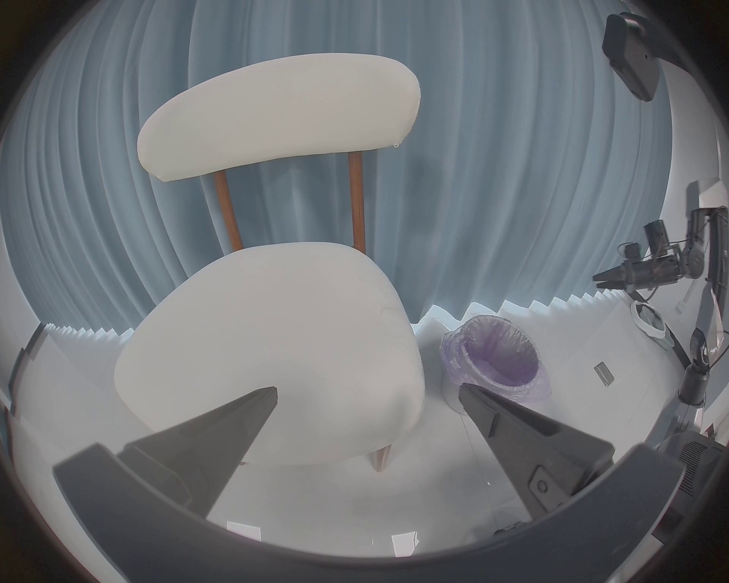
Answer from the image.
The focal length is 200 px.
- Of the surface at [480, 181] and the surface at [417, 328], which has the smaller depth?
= surface at [480, 181]
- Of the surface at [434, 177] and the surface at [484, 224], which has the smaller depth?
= surface at [434, 177]
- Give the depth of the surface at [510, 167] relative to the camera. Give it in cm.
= 42
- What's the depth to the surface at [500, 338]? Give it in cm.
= 52
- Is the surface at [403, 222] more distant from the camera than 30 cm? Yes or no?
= Yes
